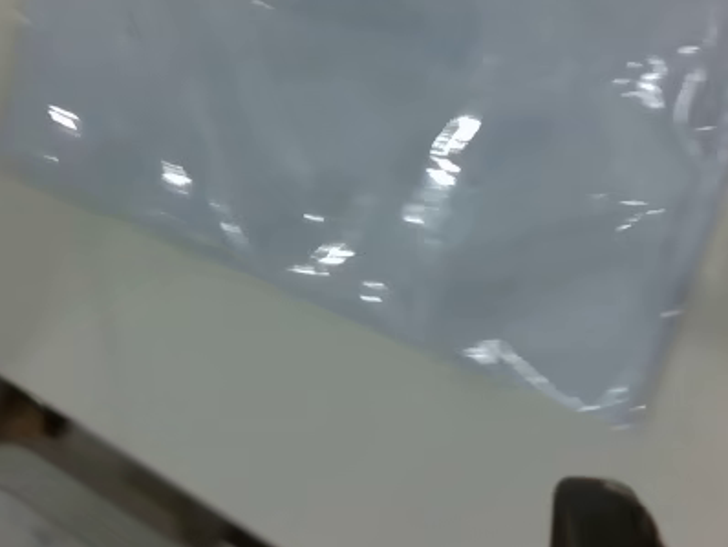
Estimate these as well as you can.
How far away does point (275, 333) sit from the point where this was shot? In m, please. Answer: It's about 0.493 meters away.
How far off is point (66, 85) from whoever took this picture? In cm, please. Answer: 50.7 centimeters, roughly.
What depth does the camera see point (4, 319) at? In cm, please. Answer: Roughly 53.5 centimeters.
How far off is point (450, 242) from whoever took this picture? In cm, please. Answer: I'd say 45.9 centimeters.
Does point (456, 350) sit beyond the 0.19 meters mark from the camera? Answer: Yes
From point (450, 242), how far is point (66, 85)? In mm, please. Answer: Roughly 194 millimeters in a straight line.
